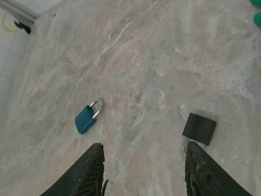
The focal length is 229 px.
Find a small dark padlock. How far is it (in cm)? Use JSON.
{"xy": [198, 130], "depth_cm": 25.2}
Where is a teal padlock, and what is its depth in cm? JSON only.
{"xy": [87, 118], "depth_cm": 38.3}
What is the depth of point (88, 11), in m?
0.568
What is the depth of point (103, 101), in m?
0.395
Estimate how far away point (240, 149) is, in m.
0.229
